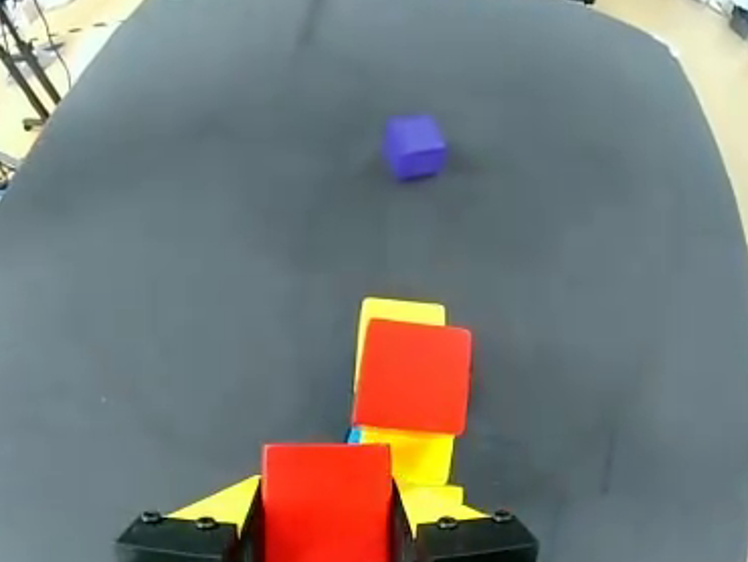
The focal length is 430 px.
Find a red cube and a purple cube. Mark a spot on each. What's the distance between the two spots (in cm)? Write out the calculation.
Red cube: at (413, 383), depth ≈ 11.2 cm
Purple cube: at (413, 140), depth ≈ 24.6 cm
Offset across the image ≈ 13.4 cm
Depth offset = 24.6 - 11.2 = 13.4 cm
Total distance = √(offset across the image² + depth offset²) = √(13.4² + 13.4²) = 19.0 cm
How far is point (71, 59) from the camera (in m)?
1.43
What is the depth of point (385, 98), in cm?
29.5
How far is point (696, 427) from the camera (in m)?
0.21
